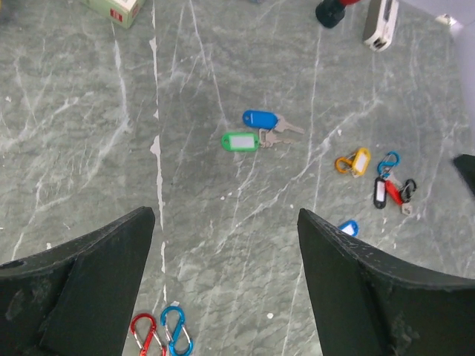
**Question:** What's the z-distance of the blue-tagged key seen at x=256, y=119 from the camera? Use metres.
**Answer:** 0.361 m.

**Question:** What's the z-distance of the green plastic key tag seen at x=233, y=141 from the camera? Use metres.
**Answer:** 0.347 m.

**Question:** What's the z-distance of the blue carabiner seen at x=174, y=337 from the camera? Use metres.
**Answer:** 0.284 m.

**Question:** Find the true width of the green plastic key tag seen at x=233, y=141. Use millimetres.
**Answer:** 23 mm.

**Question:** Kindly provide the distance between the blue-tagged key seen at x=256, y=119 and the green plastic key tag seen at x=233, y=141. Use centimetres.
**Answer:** 4.3 cm.

